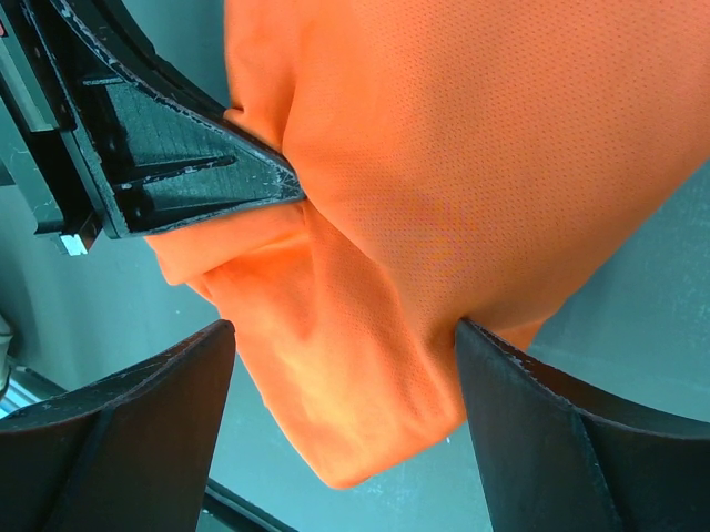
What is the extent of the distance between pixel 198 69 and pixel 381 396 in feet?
0.646

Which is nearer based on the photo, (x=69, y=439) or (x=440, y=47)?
(x=69, y=439)

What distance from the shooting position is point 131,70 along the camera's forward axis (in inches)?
6.06

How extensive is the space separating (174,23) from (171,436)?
230 mm

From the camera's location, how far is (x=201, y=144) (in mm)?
178

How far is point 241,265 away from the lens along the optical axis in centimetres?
21.2

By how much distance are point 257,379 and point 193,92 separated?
0.137 metres

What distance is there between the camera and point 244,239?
0.199 meters

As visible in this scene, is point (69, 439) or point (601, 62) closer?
point (69, 439)

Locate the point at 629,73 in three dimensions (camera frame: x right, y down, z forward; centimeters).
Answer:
(6.9, -4.9, 10.7)

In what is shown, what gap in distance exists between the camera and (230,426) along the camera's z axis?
30.9 centimetres

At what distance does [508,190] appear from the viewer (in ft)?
0.413

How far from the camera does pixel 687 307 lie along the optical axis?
5.66 inches

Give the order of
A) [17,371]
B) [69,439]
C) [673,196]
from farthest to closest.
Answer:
1. [17,371]
2. [673,196]
3. [69,439]

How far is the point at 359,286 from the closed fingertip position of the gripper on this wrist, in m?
0.028

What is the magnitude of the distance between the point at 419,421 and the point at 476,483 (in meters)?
0.071

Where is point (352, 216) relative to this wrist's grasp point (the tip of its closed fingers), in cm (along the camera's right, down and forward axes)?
(0.3, -3.9, 0.3)

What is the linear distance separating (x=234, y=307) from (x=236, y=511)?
21.5cm

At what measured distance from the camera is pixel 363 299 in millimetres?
171

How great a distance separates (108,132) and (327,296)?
10.7cm

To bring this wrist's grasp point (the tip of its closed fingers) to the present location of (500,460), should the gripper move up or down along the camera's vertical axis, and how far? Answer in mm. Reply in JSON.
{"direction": "down", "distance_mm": 26}

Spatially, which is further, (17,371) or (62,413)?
(17,371)

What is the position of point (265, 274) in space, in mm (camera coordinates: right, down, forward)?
(-42, 2, 204)

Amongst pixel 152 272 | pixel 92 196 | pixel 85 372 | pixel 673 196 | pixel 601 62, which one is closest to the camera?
pixel 601 62

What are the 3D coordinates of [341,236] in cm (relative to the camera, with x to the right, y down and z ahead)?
(-0.6, -1.3, 17.7)

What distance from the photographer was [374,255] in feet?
0.494

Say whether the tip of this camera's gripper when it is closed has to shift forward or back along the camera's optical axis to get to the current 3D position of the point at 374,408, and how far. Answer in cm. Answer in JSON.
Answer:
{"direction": "forward", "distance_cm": 2.8}
